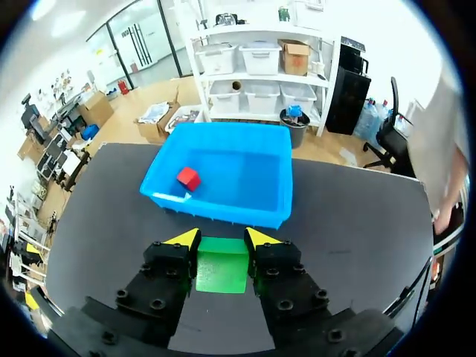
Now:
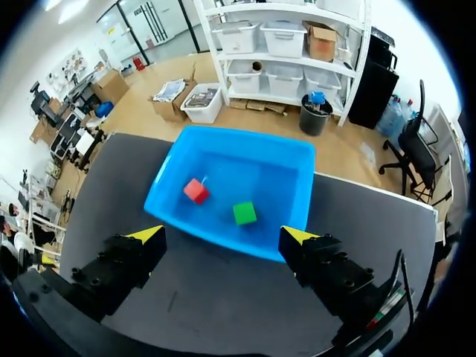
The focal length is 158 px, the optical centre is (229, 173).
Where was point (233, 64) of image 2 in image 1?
[214, 85]
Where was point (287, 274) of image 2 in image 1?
hidden
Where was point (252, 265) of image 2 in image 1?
hidden
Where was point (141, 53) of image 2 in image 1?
[126, 77]
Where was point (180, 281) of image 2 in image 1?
hidden
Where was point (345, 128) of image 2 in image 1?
[323, 137]
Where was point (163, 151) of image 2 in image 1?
[155, 151]
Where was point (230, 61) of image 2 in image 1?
[211, 82]
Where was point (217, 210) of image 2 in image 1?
[208, 196]
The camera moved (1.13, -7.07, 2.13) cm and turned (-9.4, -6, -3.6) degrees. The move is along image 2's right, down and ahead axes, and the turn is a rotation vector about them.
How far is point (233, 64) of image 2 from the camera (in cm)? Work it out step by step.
Same point in image 1: (214, 85)
Lens distortion: too large to triangulate
Depth by eye: about 116.8 cm
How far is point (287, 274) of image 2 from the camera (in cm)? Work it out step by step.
Same point in image 1: hidden, so can't triangulate
Depth by eye: about 19.5 cm
